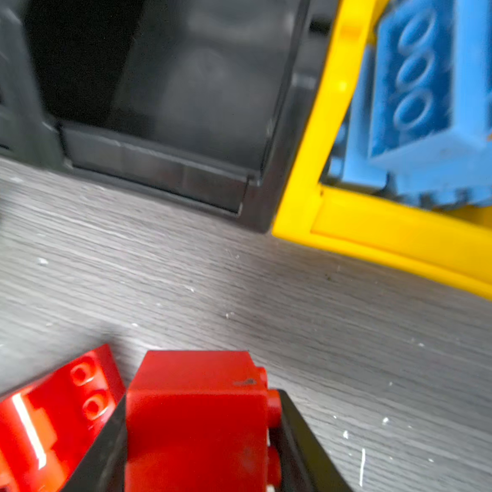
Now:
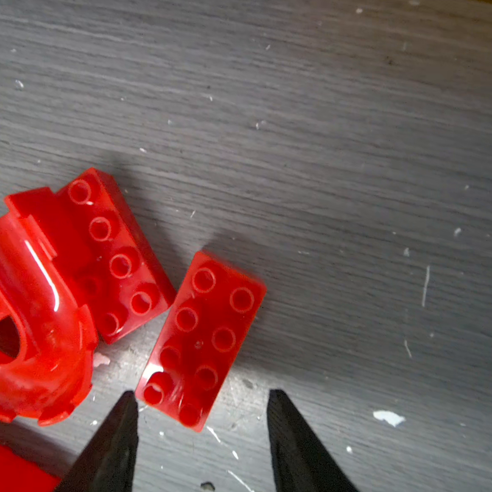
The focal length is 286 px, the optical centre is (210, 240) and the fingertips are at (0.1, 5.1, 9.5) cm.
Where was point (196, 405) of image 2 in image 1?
out of view
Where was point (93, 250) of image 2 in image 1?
[85, 425]
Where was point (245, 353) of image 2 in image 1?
out of view
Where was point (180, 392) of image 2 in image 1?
out of view
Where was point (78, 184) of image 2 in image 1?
[80, 368]
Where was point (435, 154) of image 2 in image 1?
[365, 354]
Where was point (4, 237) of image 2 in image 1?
[13, 416]
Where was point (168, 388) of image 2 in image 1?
out of view
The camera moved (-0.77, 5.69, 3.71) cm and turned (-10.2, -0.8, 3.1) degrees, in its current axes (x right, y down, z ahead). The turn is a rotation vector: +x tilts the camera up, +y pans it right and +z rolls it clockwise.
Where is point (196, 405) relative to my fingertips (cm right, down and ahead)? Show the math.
Match in image 1: out of view, so can't triangulate
Depth ≈ 11.3 cm
Right of the camera ≈ -0.5 cm
Down from the camera ≈ 6.1 cm
Offset = (right, down, depth) - fingertips = (-0.5, 6.1, 11.3) - (0.1, 5.1, 9.5) = (-0.6, 1.0, 1.8) cm
If I closed now, would that point be between the fingertips? maybe
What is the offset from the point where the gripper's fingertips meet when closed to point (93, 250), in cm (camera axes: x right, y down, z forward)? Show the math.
Match in image 1: (85, 425)
Lens distortion: small, but non-square pixels can throw off triangulation
Depth ≈ 11.8 cm
Right of the camera = (x - centre x) · depth / focal length = (93 - 210) · 11.8 / 286 = -4.8 cm
Down from the camera = (y - centre y) · depth / focal length = (250 - 240) · 11.8 / 286 = 0.4 cm
Offset = (right, down, depth) - fingertips = (-4.8, 0.4, 11.8) - (0.1, 5.1, 9.5) = (-4.9, -4.7, 2.3) cm
If I closed now, would that point be between the fingertips? no
